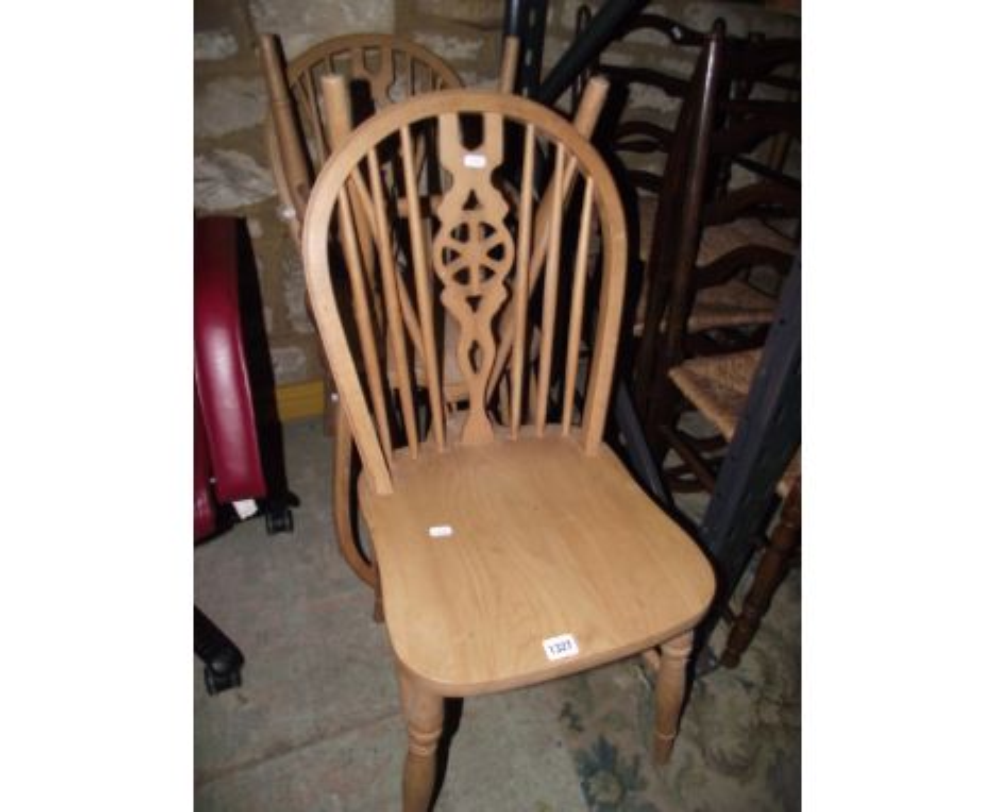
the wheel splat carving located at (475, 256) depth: 88.9 cm
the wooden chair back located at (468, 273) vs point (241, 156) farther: point (241, 156)
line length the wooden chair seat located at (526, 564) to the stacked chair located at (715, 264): 62.0 cm
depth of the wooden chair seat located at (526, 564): 85.1 cm
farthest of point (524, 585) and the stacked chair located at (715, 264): the stacked chair located at (715, 264)
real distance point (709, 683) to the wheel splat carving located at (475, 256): 83.9 cm
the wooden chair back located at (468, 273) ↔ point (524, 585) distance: 40.0 cm
